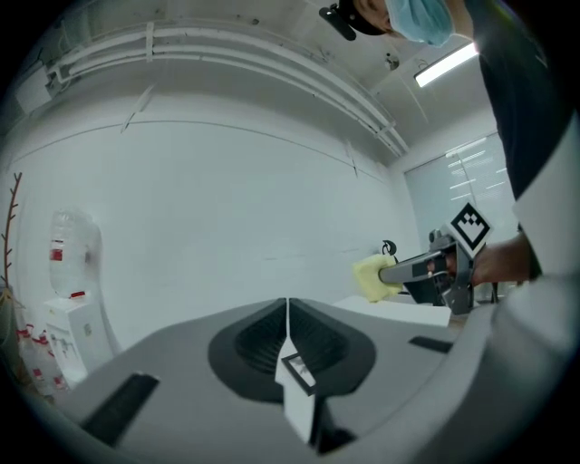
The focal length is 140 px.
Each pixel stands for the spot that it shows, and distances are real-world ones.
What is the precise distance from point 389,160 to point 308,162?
7.600 ft

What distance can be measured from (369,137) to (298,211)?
2756mm

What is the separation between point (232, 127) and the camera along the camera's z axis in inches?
38.19

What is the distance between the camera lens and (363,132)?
224.4 centimetres

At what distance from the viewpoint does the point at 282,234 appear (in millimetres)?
1001

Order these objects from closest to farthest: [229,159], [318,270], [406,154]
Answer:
[229,159]
[318,270]
[406,154]

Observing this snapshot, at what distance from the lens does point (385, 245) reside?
1.420 m

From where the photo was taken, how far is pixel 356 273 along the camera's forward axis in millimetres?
220

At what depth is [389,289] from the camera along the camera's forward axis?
0.182m

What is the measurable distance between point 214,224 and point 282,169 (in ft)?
2.367

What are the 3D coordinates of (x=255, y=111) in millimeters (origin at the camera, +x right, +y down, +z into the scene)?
(-358, -1231, 1116)

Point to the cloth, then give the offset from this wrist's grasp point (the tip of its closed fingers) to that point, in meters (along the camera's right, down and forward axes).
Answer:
(372, 277), offset (0.130, 0.025, 0.093)

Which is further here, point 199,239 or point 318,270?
point 318,270

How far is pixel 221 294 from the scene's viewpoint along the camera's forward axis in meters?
0.732

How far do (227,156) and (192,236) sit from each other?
25.45 inches

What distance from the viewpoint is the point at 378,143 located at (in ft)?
8.017

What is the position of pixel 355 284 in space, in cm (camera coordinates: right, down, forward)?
(67.6, 54.4, 127.6)
